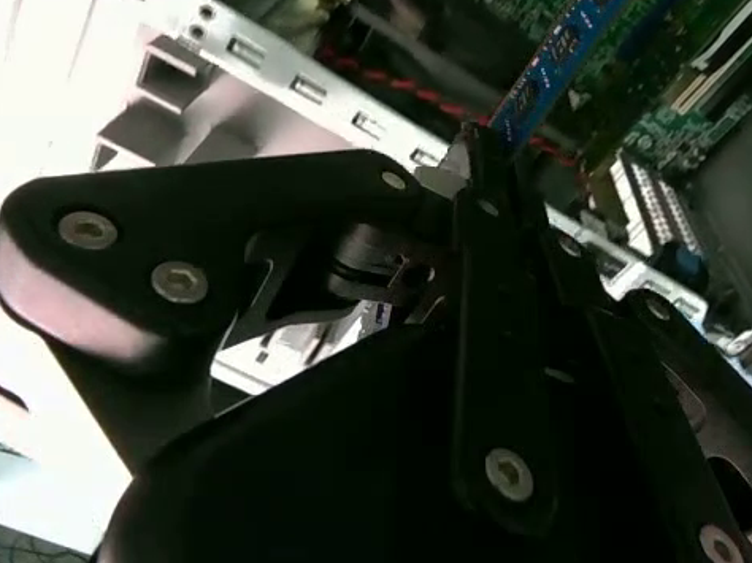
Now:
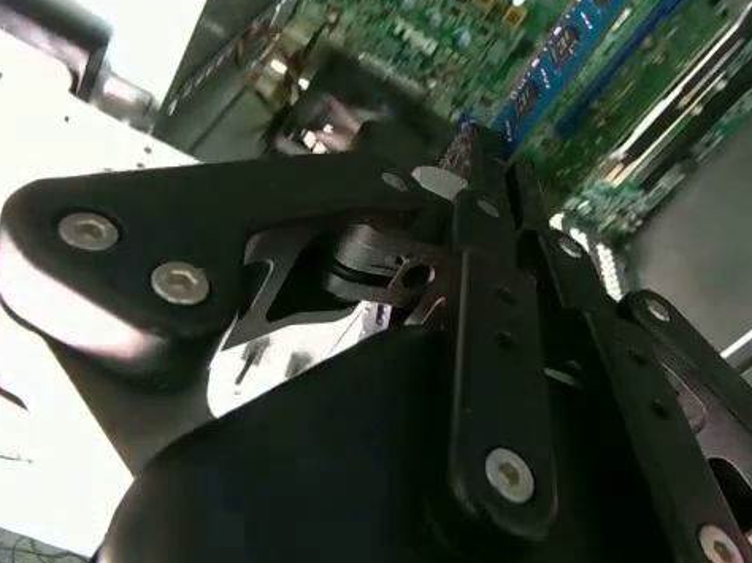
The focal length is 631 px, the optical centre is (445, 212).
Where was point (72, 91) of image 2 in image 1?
out of view
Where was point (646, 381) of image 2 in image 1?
on the gripper
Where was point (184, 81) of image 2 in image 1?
out of view
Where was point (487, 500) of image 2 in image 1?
on the gripper
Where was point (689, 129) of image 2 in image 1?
out of view
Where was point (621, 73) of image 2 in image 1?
out of view
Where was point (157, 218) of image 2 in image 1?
on the gripper
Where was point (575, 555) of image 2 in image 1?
on the gripper
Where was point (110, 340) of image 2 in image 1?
on the gripper
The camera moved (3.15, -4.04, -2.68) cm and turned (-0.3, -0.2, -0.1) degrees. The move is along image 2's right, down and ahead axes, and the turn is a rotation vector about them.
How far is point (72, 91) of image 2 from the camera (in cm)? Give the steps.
In image 1: out of view, so can't triangulate
Estimated depth ≈ 20.7 cm
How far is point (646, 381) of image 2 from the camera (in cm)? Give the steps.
In image 1: it moves with the camera, so can't triangulate
Estimated depth ≈ 9.0 cm
